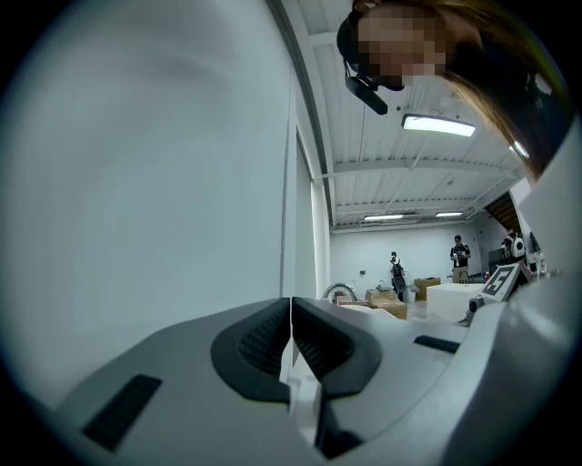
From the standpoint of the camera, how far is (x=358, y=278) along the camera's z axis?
4.891 metres

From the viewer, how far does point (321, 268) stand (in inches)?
78.29

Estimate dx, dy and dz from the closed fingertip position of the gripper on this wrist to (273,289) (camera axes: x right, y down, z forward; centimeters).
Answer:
(-4.1, 5.0, 12.5)

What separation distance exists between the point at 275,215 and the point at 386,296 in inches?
136.96

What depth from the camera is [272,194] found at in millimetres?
258

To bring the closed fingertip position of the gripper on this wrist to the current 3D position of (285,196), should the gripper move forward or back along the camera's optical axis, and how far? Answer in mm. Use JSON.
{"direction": "forward", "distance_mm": 200}

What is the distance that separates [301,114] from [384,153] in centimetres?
175.1

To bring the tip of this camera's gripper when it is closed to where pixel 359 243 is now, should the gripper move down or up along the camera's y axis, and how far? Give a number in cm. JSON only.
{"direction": "down", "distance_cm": 39.1}

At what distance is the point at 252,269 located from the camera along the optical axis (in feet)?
0.599

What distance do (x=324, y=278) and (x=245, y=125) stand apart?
205.3cm

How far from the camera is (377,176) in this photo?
102.52 inches

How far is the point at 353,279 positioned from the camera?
16.223ft

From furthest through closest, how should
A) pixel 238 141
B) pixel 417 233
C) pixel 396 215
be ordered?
pixel 417 233
pixel 396 215
pixel 238 141

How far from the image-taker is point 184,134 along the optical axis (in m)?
0.085

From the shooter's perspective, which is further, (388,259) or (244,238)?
(388,259)

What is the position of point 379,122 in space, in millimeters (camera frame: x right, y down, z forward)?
(1250, -1564, 1439)

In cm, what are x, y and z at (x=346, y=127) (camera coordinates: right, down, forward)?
(78.6, -151.3, 162.9)

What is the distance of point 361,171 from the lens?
2278 mm

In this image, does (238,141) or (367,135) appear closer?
(238,141)

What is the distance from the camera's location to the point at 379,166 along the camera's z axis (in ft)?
7.034

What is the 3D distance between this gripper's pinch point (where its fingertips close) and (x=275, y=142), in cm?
31.5

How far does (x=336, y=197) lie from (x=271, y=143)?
3.695 metres

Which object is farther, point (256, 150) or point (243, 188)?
point (256, 150)

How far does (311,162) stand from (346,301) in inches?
108.94

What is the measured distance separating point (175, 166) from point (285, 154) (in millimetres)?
321

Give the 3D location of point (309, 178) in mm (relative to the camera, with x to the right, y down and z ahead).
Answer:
(311, -928, 2278)

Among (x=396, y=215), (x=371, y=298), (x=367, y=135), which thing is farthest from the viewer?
(x=396, y=215)
